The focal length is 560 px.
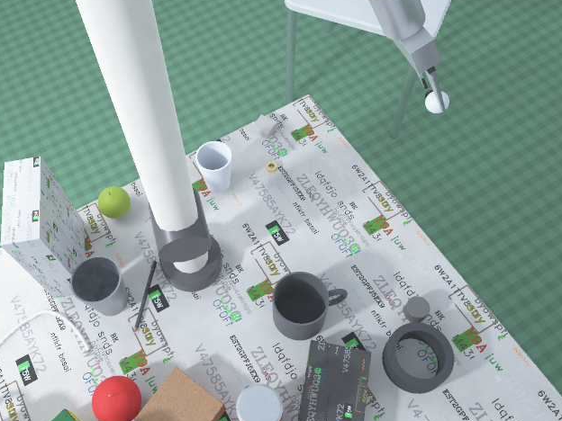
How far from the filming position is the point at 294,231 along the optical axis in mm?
1057

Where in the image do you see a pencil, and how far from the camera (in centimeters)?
[145,296], 98.6 centimeters

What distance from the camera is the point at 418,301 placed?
964 mm

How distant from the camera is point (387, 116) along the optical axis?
6.482 feet

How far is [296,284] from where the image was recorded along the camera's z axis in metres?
0.97

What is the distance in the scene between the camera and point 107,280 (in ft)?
3.21

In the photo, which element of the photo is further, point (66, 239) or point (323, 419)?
point (66, 239)

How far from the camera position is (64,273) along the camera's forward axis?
90.9 centimetres

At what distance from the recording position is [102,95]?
2.02 metres

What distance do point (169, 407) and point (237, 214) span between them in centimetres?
37.7

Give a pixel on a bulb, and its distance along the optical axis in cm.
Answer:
[434, 103], 77.0 cm

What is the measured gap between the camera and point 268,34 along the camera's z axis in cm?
216.4

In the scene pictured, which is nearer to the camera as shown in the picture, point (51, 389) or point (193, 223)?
point (193, 223)

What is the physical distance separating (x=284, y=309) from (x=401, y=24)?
0.53 meters

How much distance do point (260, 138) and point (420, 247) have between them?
382 millimetres

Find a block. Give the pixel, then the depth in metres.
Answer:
(264, 127), 1.150 metres

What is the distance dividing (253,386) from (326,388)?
138 millimetres

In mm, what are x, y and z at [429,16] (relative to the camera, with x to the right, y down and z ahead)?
(402, -529, 1563)

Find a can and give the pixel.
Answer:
(259, 409)

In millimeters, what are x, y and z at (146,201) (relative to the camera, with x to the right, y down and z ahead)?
(-265, -19, 1087)
